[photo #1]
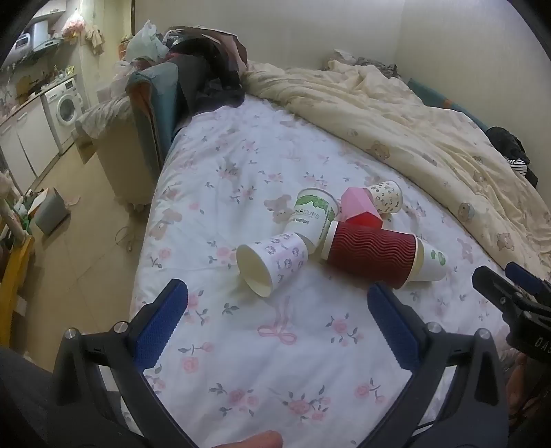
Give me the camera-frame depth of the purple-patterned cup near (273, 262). It's 227 mm away.
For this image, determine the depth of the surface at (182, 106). 492 mm from the camera.
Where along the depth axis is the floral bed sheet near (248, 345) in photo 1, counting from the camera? Approximately 212 mm.
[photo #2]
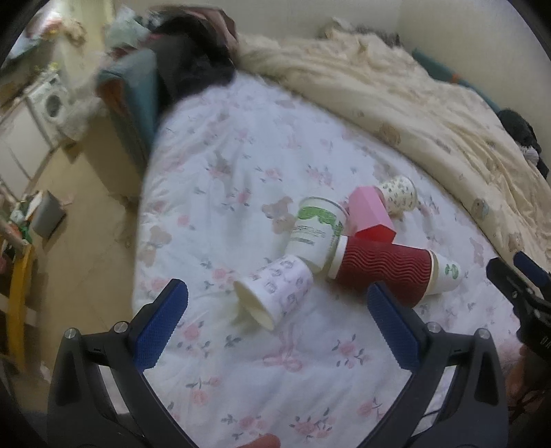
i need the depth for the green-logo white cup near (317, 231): The green-logo white cup near (317, 231) sits about 250 mm away.
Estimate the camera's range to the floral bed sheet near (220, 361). It's 201 mm away.
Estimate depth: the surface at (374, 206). Roughly 282 mm from the viewpoint.
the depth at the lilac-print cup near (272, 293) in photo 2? The lilac-print cup near (272, 293) in photo 2 sits about 199 mm away.
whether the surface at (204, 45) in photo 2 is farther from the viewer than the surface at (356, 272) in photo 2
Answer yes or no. Yes.
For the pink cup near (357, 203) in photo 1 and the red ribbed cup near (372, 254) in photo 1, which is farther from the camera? It would be the pink cup.
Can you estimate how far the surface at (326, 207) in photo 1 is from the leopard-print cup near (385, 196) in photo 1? About 147 mm apart.
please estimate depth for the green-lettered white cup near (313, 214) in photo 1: Depth: 291 mm.
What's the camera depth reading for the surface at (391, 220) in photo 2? Looks like 343 mm.
